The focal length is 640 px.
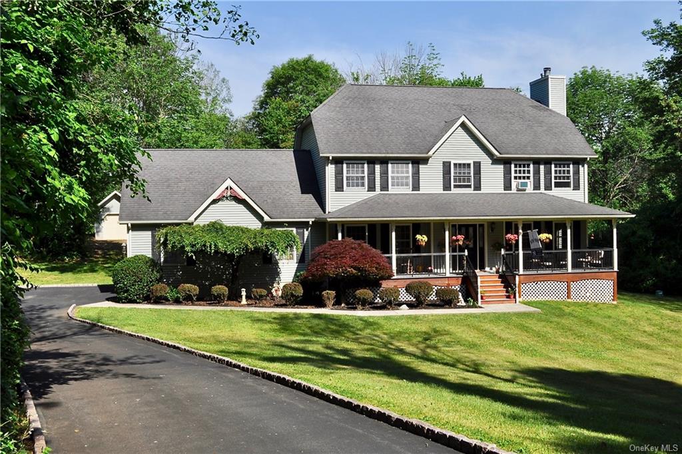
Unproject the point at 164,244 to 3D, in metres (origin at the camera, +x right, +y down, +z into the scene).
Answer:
(-7.26, 0.73, 26.45)

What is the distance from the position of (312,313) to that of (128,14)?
13442mm

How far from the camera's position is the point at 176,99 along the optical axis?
44.2 meters

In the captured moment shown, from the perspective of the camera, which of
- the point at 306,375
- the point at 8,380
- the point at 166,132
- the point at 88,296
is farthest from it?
the point at 166,132

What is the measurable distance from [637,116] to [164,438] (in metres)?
54.9

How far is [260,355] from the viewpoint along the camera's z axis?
54.1 feet

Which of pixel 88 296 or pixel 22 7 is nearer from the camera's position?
pixel 22 7

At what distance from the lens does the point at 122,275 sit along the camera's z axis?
26.0 m

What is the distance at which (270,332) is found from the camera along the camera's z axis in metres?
21.0

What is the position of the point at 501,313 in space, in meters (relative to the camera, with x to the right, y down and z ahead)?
(6.23, 3.37, 24.86)

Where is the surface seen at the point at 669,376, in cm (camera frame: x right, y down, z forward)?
(884, 403, 1730)

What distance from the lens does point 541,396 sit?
12875mm

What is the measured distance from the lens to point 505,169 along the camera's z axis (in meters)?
31.2

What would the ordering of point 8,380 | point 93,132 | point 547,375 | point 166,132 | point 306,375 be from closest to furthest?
point 8,380 < point 93,132 < point 306,375 < point 547,375 < point 166,132

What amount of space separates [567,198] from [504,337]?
42.0 feet

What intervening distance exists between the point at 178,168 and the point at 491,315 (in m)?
16.6

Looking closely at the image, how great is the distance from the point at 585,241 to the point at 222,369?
2258 centimetres

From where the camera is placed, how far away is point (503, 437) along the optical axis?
28.3ft

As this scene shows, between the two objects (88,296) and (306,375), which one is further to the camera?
(88,296)

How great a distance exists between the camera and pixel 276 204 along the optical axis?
97.5 feet

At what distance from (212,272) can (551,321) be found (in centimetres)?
1442

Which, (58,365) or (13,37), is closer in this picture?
(13,37)

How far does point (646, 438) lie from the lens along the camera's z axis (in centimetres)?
939
